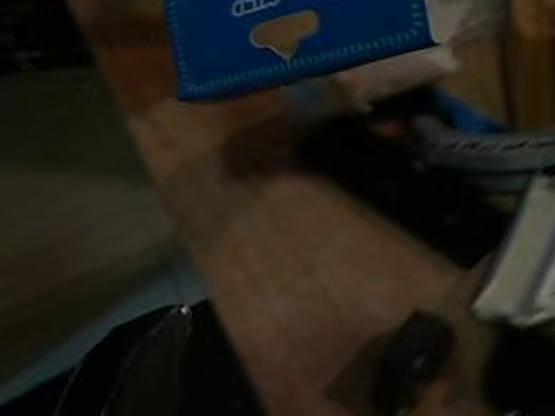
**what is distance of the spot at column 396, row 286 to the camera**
0.212 metres

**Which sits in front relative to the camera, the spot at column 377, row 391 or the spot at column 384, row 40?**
The spot at column 384, row 40

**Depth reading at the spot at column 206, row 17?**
0.174 metres

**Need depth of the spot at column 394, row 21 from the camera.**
0.154 metres

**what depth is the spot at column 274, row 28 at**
0.167 metres

